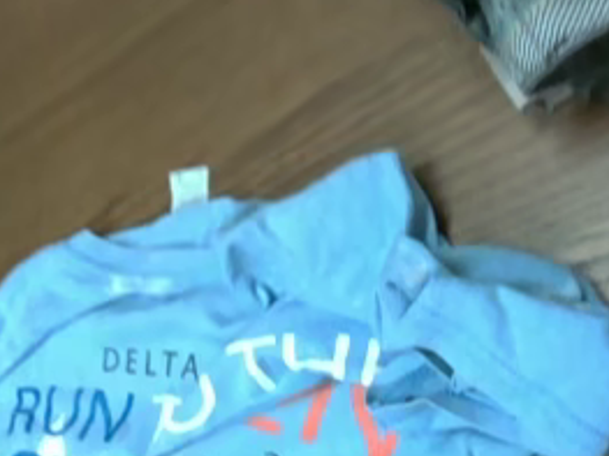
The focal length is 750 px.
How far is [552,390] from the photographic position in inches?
10.89

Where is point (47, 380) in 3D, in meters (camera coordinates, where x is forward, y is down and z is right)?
(0.468, 0.098, -0.165)

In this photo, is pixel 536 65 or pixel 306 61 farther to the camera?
pixel 306 61

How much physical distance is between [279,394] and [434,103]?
0.161 meters

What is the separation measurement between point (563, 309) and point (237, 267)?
175 mm

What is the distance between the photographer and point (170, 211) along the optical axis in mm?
438

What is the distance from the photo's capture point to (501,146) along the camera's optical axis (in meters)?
0.341

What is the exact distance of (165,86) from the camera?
1.506ft

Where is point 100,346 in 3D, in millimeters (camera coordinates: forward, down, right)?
(448, 72, -125)

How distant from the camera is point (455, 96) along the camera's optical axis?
357 millimetres

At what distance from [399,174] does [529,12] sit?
0.317 feet

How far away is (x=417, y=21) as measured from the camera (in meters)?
0.375

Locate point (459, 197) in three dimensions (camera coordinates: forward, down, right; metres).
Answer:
(0.347, -0.013, 0.069)

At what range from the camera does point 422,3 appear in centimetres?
37.5

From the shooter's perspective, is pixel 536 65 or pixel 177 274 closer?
pixel 536 65

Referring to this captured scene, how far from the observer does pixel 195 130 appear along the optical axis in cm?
43.9

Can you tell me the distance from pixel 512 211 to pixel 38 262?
1.006 feet

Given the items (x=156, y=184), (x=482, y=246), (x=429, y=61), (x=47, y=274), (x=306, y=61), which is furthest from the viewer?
(x=47, y=274)

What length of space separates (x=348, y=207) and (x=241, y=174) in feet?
0.271

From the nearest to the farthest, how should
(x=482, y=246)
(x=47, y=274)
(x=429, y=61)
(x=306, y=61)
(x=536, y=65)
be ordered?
(x=536, y=65) < (x=482, y=246) < (x=429, y=61) < (x=306, y=61) < (x=47, y=274)

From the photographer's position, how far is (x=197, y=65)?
17.62 inches

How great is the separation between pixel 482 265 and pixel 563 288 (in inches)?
1.33
